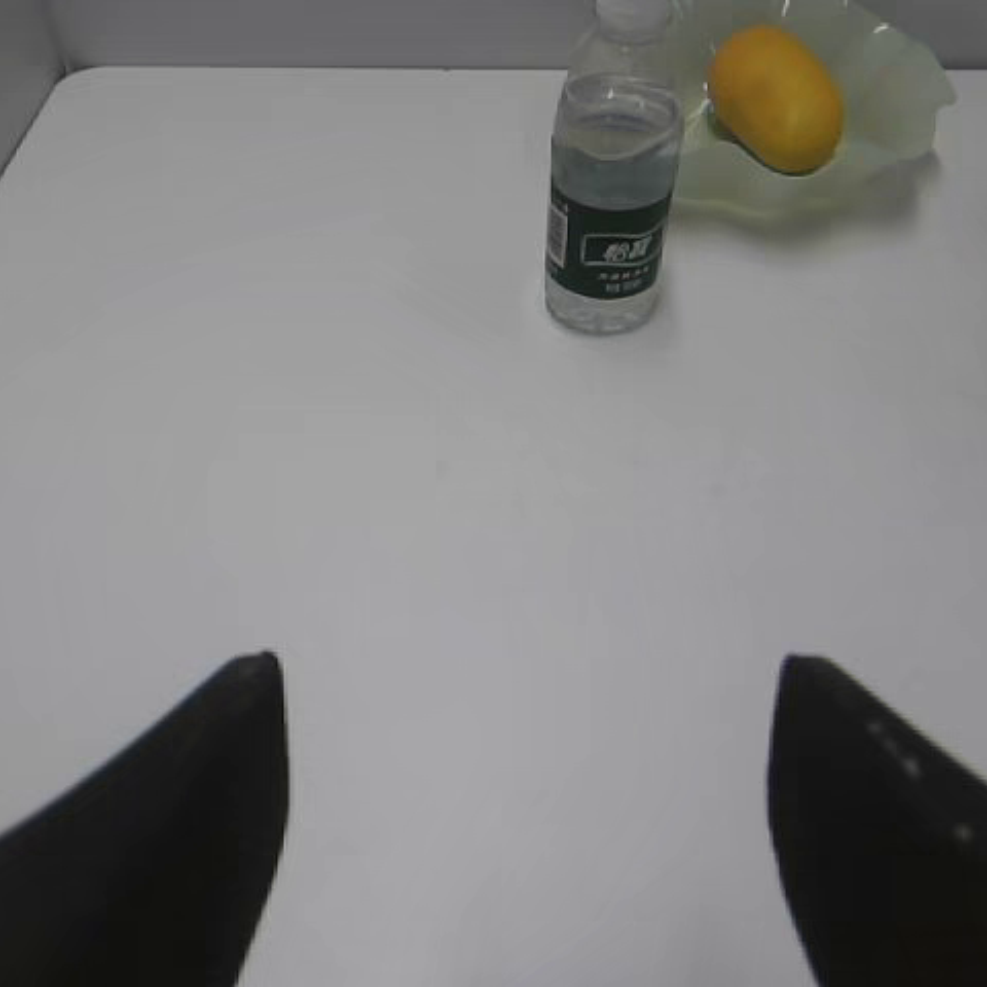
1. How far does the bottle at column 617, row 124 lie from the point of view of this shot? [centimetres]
Roughly 44.0cm.
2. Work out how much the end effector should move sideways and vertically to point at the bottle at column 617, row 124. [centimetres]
4.6cm right, then 4.9cm up.
